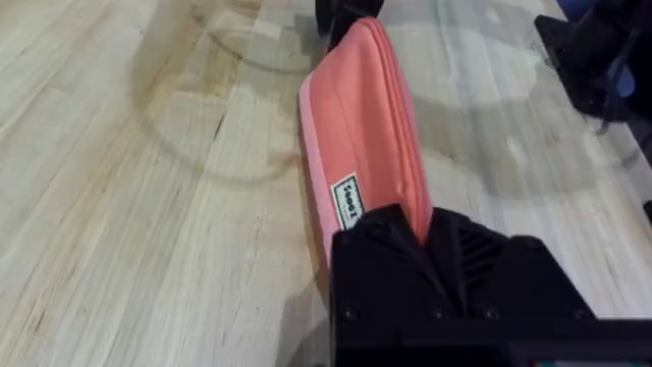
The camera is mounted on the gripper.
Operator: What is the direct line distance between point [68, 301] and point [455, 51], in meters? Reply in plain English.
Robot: Measured in 3D, the distance from point [68, 301] to point [455, 51] is 0.456 m.
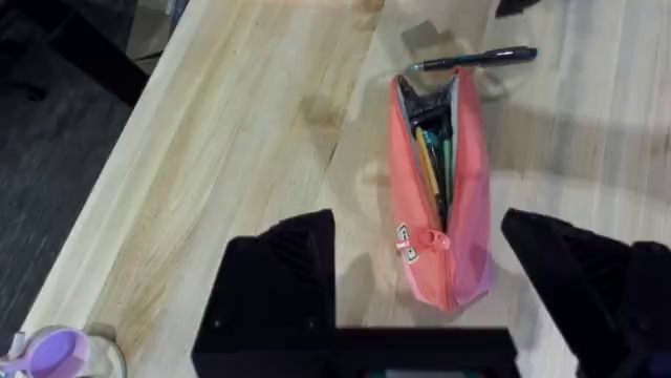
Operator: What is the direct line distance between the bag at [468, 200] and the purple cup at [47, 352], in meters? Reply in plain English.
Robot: Measured in 3D, the distance from the bag at [468, 200] to the purple cup at [47, 352] is 0.438 m.
